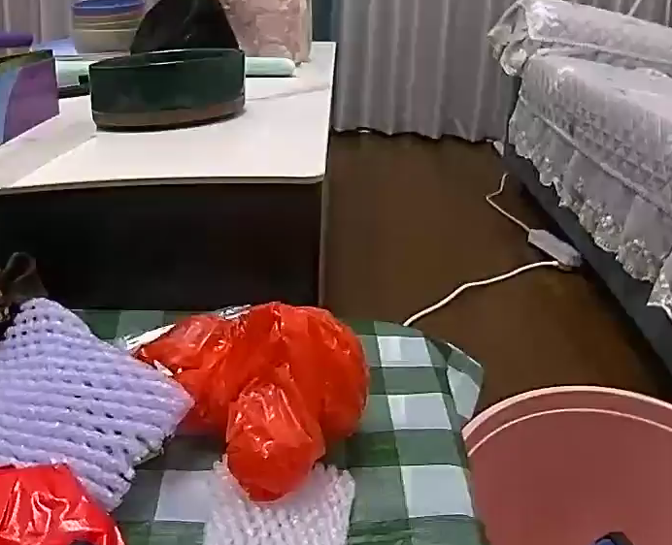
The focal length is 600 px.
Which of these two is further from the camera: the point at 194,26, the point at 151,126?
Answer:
The point at 194,26.
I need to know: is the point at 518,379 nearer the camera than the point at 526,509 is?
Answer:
No.
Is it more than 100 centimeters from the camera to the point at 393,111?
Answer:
Yes.
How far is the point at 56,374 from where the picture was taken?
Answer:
26.9 centimeters.
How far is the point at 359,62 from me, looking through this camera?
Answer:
213.6 centimeters.
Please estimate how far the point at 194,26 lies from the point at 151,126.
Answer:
31.5 centimeters.
